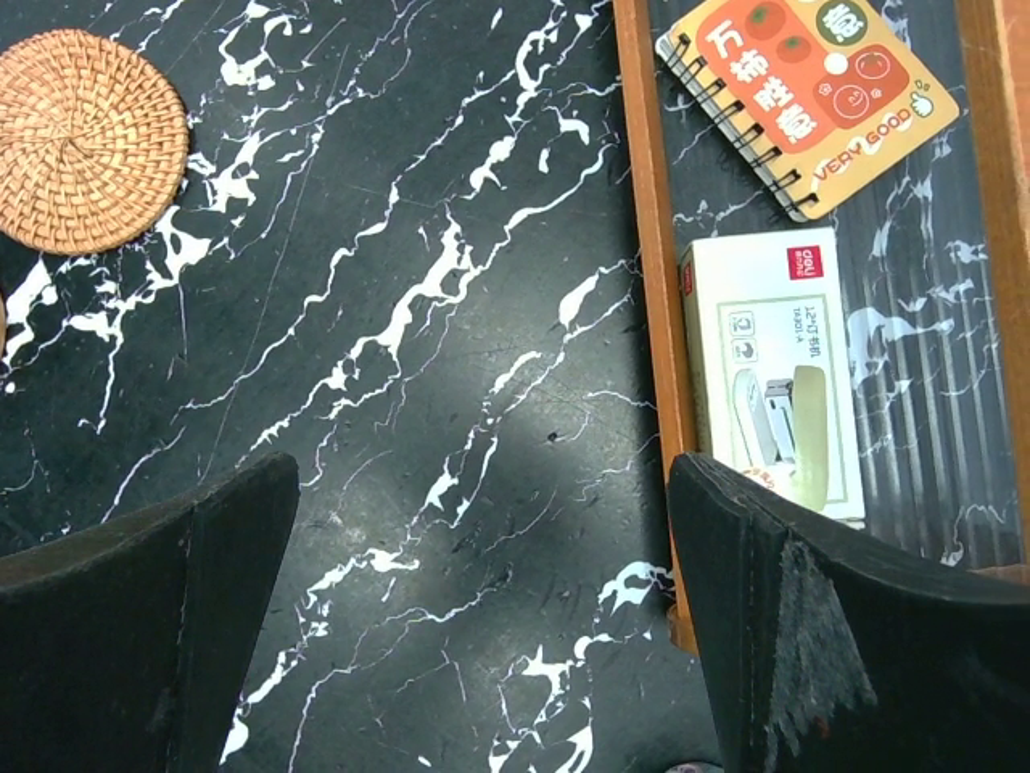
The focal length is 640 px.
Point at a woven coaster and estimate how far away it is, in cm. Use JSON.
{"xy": [94, 136], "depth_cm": 27.2}
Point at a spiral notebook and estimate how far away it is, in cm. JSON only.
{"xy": [810, 84], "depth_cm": 26.4}
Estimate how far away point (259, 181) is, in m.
0.278
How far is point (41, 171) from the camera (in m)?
0.271
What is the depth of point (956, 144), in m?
0.280
